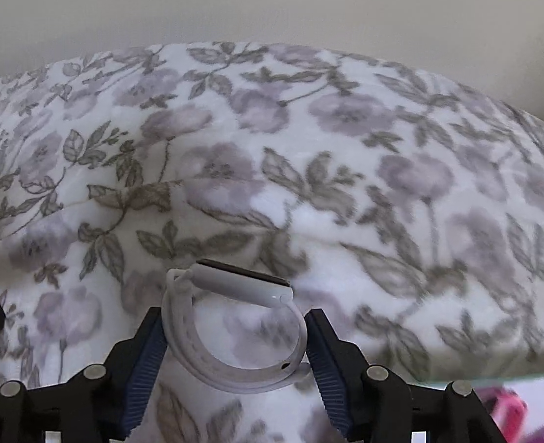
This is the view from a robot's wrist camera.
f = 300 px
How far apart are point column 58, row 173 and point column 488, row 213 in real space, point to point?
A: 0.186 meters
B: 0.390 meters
B
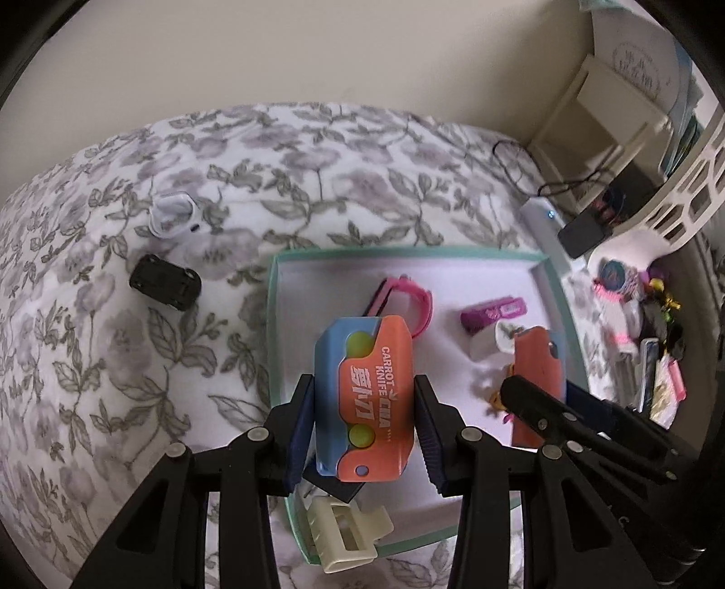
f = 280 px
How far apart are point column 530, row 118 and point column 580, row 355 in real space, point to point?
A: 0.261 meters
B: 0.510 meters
B
